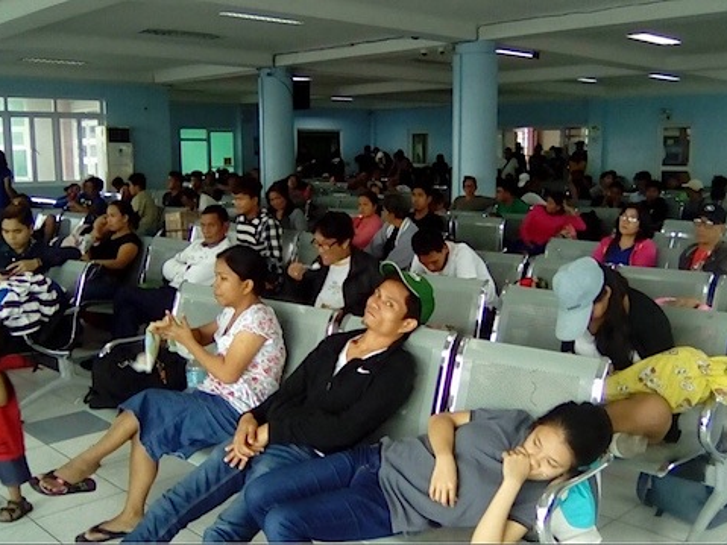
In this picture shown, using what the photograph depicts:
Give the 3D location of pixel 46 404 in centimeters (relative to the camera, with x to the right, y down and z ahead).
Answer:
(-173, 72, 461)

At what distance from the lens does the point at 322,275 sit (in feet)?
14.2

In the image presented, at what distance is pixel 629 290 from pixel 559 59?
1020 cm

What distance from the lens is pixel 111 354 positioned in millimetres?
3745

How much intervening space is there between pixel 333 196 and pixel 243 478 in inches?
295

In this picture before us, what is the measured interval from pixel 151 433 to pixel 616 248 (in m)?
3.03

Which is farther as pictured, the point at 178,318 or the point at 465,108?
the point at 465,108

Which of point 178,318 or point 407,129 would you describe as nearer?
point 178,318

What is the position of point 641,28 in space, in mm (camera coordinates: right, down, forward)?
(2979, -2620, 8953)

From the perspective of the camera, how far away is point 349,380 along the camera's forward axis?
2.60 meters

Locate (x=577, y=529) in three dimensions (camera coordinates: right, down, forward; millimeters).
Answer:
(547, 656, 2138)

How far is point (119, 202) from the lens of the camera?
578cm

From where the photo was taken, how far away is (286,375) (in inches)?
124

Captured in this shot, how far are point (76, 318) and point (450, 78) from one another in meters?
11.1

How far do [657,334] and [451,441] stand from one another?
1017 mm

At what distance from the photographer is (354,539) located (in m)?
2.30

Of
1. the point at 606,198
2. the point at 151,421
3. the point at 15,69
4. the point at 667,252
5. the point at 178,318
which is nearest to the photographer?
the point at 151,421

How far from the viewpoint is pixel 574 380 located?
238cm

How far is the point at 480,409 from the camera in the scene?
2.45m

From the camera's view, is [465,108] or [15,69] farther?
[15,69]

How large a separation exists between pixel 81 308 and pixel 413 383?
272cm

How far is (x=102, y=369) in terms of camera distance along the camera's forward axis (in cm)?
367

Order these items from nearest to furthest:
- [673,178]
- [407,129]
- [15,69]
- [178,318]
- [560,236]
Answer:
[178,318], [560,236], [15,69], [673,178], [407,129]
